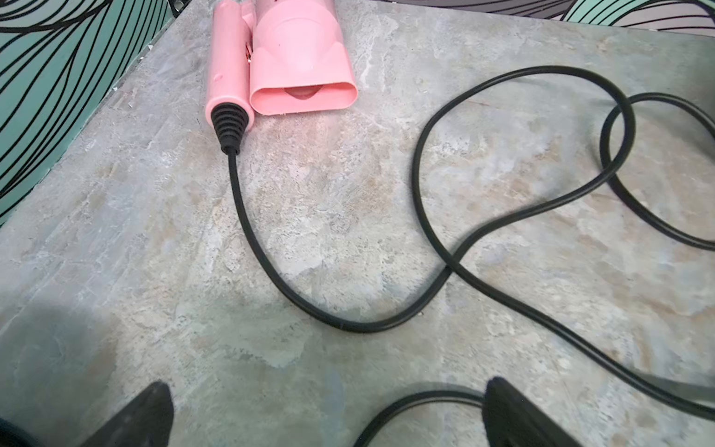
- How far apart are the point at (636, 192) and the point at (90, 156) in real space, point to point?
- 380 millimetres
- Report the depth value at the point at (147, 377).
- 144 millimetres
- Where along the depth axis is the point at (395, 89), counting from the camera?
- 261 millimetres
- So how far away from us is the point at (138, 293) in this picture?
- 163 millimetres
- Which is more close to camera, the point at (344, 340) or the point at (90, 156)?
- the point at (344, 340)
- what is distance of the point at (99, 194) to the camera
- 194 millimetres
